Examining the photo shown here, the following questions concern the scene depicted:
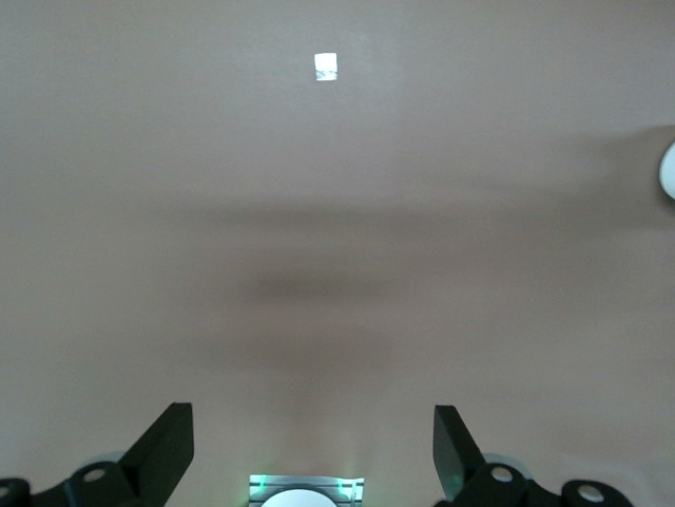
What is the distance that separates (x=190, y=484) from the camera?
71.1 centimetres

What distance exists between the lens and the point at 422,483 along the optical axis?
72.8cm

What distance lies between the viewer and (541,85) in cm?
51.1

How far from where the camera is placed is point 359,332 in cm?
62.0

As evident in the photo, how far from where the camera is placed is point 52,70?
48.7cm

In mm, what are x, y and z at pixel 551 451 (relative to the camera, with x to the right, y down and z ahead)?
(370, 340, 714)

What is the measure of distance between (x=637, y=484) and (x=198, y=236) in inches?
34.82

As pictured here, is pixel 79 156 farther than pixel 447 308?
No

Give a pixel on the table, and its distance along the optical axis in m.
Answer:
(312, 449), 0.693 m

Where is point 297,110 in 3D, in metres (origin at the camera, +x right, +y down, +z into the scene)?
(-0.054, -0.185, 0.512)

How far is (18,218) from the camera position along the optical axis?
0.544 meters

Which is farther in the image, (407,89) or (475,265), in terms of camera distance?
(475,265)

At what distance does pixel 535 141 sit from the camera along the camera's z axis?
1.753 feet

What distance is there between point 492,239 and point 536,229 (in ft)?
0.209

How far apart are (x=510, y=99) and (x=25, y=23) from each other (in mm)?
586

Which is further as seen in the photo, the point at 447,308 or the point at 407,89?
the point at 447,308

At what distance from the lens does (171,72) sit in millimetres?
492

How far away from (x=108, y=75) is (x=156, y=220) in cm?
18.3
